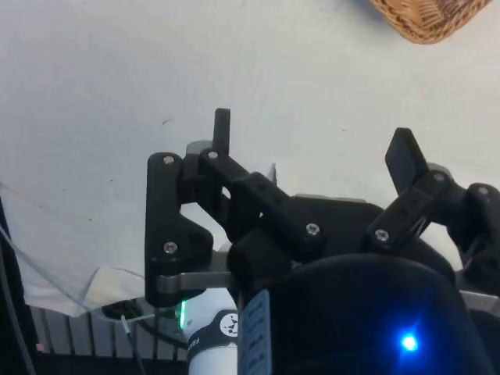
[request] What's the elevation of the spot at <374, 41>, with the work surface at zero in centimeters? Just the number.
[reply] 0.0
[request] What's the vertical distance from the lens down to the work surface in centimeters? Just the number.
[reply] 51.7
